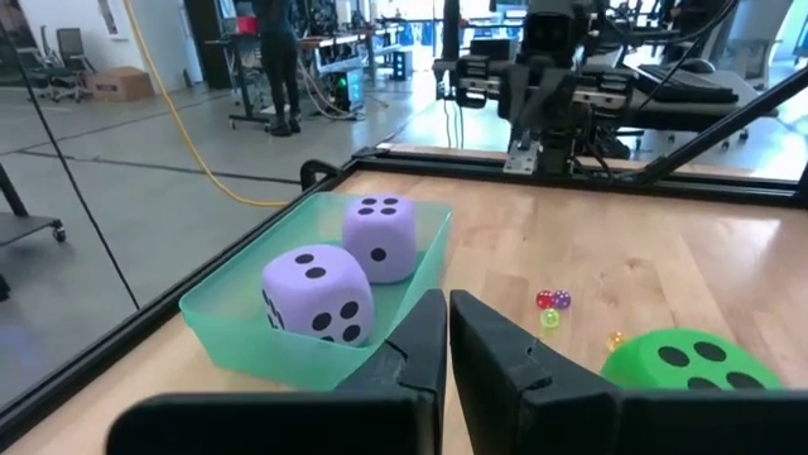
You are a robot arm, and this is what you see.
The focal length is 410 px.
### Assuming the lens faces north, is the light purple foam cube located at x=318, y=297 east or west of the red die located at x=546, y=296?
West

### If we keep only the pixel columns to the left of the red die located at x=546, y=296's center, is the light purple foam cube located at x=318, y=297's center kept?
Yes

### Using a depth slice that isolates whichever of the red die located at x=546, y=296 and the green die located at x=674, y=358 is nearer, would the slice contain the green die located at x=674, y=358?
Yes

